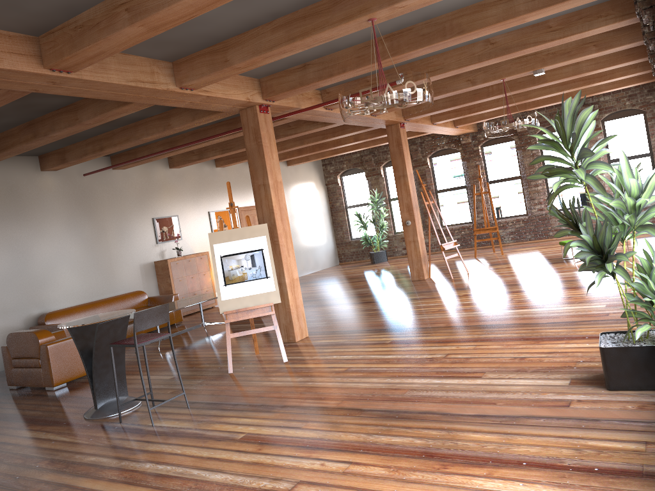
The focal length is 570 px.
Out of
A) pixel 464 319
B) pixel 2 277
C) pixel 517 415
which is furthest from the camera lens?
pixel 2 277

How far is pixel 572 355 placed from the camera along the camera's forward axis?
4861mm

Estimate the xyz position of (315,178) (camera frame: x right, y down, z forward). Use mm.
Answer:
(-359, -1233, 17186)

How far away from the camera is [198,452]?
13.4ft

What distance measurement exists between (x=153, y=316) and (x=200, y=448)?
135 cm

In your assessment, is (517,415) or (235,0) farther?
(235,0)

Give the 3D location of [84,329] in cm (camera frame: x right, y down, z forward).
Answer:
(-243, 110, 566)

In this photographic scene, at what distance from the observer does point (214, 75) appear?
5748 millimetres

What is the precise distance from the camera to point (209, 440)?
429cm

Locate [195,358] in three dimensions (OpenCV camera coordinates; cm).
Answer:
(-171, 180, 733)

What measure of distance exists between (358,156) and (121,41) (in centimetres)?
1279

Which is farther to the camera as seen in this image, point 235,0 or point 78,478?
point 235,0

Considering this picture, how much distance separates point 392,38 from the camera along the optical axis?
20.3 ft

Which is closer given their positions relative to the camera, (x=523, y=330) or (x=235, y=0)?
(x=235, y=0)

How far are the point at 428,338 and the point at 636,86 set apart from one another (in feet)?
32.7

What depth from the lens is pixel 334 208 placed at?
1756 centimetres

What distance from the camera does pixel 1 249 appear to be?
9.07 meters

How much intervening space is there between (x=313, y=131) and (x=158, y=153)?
281 centimetres

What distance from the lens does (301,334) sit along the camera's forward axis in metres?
7.37

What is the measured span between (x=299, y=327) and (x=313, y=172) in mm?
10164

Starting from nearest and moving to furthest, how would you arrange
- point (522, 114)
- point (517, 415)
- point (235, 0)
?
point (517, 415) → point (235, 0) → point (522, 114)

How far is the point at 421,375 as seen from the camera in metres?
5.00

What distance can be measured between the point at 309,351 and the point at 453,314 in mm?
2018
